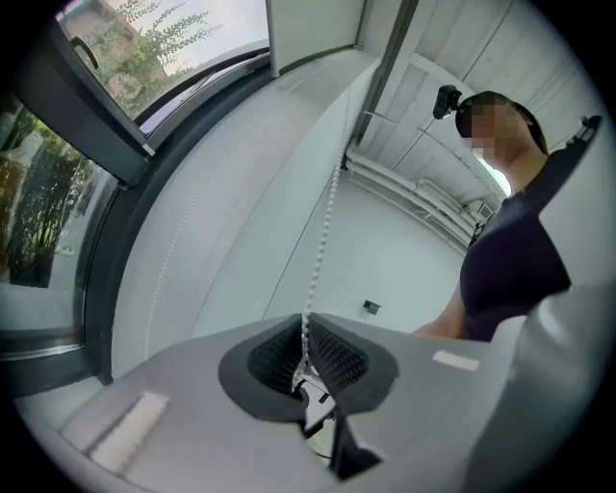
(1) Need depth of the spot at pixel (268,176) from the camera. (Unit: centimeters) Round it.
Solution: It's about 23 centimeters away.
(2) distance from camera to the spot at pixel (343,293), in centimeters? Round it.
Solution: 169 centimeters.
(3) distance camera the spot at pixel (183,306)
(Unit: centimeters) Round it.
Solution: That's 18 centimeters.
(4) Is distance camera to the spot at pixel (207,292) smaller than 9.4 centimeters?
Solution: No.
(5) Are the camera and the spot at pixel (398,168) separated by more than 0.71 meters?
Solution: Yes.
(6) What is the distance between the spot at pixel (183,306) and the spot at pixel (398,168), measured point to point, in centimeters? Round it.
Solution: Roughly 248 centimeters.
